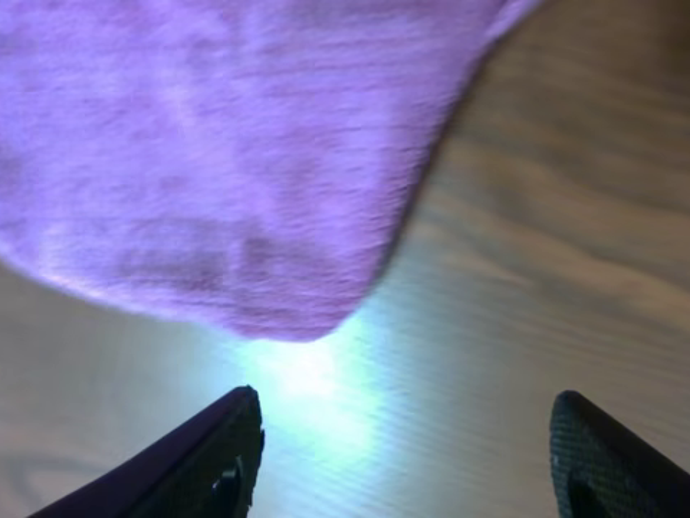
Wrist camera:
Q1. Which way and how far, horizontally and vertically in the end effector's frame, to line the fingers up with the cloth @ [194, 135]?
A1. Left: 3.7 inches and up: 1.3 inches

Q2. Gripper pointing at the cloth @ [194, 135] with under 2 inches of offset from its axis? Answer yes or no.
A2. No

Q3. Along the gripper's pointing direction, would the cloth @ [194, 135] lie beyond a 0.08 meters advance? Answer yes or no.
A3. Yes

